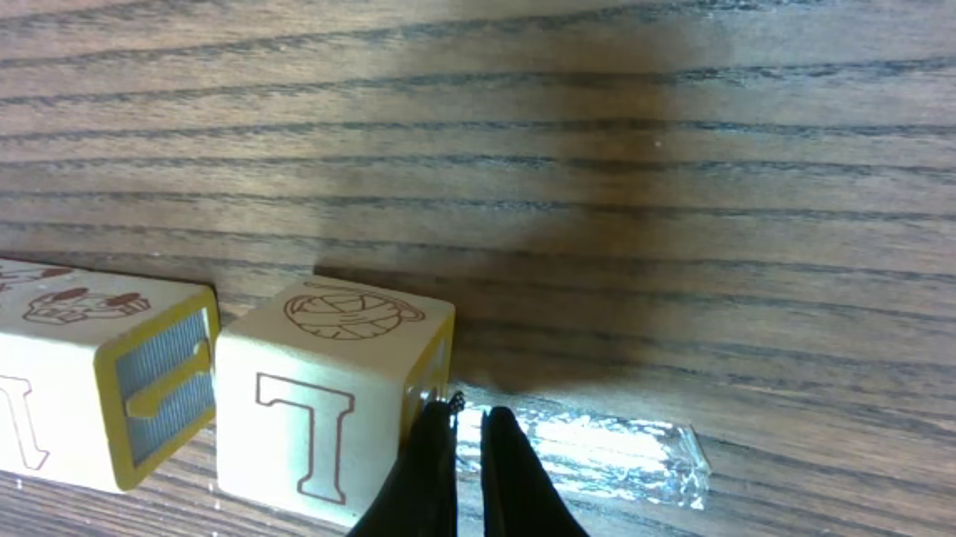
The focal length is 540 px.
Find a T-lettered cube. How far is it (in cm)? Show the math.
Position in the image: (331, 361)
Edge pixels: (216, 376), (413, 417)
Size in pixels = √((413 - 216)² + (417 - 376)²) = 201 px
Real size ≈ 3.2 cm
Depth = focal length × real size / size in pixels = 540 × 3.2 / 201 = 8.6 cm
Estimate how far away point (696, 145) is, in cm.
8.8
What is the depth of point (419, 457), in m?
0.072
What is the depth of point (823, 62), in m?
0.081
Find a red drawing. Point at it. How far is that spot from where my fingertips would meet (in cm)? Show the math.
Where the fingertips would meet: at (483, 433), depth ≈ 9.5 cm
Red drawing: at (342, 312), depth ≈ 9.4 cm
Forward = object depth - fingertip depth = 9.4 - 9.5 = -0.1 cm
Right of the fingertips ≈ -2.4 cm
Down from the fingertips ≈ -2.1 cm
Straight-line distance = √(forward² + right² + down²) = √((-0.1)² + (-2.4)² + (-2.1)²) = 3.2 cm
